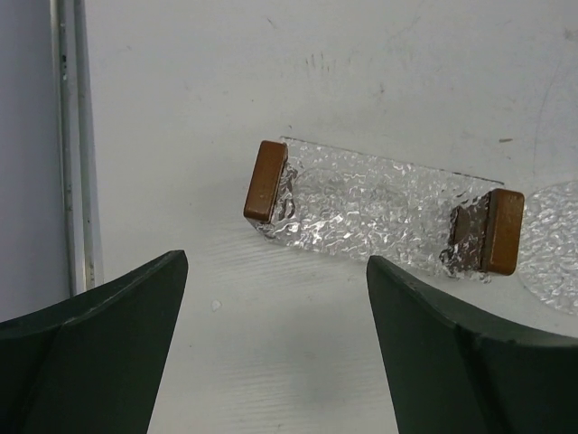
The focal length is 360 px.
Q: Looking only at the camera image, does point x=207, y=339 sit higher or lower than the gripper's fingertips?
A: Lower.
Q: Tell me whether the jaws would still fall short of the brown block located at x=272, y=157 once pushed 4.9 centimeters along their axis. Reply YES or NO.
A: YES.
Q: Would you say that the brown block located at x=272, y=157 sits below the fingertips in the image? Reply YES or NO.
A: NO.
